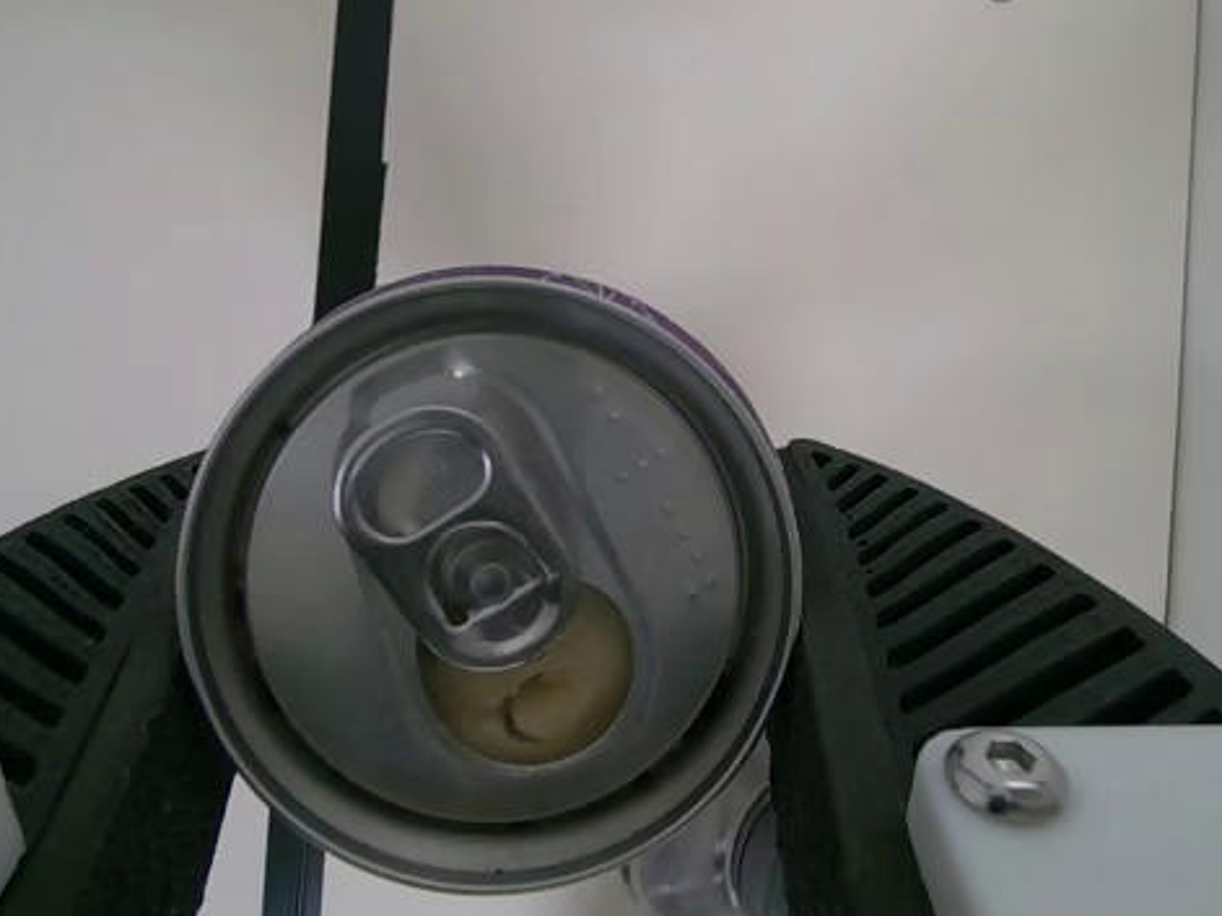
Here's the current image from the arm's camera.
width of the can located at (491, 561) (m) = 0.054
